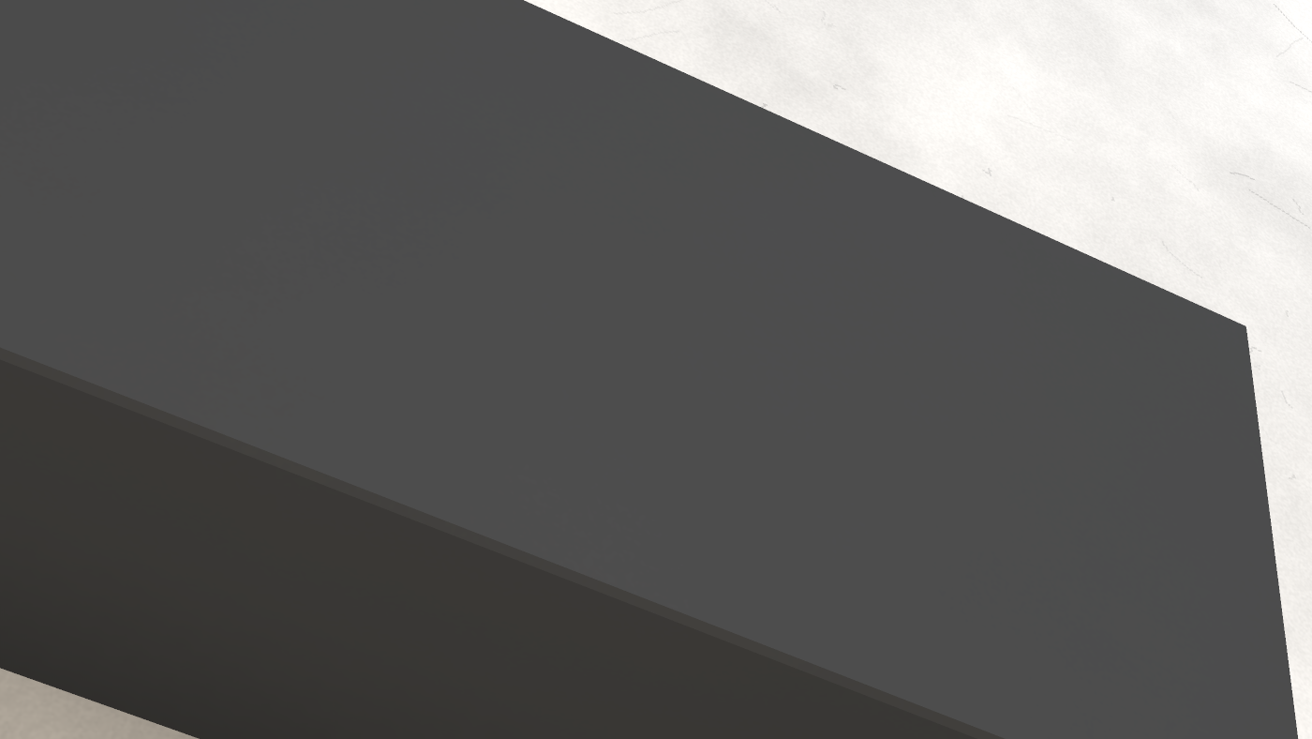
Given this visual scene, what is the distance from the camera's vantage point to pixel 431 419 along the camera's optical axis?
177 millimetres

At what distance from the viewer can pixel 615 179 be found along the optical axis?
0.700 ft

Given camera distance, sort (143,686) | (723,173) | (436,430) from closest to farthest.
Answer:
(436,430), (143,686), (723,173)

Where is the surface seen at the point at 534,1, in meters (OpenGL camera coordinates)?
(-0.025, 0.076, -0.335)

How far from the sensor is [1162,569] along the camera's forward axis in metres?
0.21

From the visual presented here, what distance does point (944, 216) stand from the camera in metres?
0.24

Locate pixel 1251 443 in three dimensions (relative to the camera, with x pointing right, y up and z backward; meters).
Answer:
(0.085, -0.011, -0.232)

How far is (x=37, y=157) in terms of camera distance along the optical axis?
178mm

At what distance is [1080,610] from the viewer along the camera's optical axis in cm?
19.8

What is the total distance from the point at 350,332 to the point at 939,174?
202mm

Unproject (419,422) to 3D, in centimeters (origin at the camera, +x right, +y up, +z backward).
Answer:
(-2.6, -0.6, -17.6)

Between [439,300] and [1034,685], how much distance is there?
8.2 centimetres

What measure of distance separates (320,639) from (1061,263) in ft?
0.40

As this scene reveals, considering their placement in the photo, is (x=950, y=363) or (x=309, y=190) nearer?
(x=309, y=190)

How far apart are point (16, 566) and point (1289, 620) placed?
23.1 centimetres

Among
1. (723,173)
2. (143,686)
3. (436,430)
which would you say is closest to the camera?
(436,430)

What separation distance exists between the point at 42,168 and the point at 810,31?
224mm

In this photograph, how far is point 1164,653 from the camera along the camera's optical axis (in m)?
0.20

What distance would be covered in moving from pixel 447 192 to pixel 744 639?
0.219ft

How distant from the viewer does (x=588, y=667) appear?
18.3 centimetres

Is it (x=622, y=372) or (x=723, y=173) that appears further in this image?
(x=723, y=173)

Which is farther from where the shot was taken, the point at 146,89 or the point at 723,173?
the point at 723,173

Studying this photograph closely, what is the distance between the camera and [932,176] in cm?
35.2
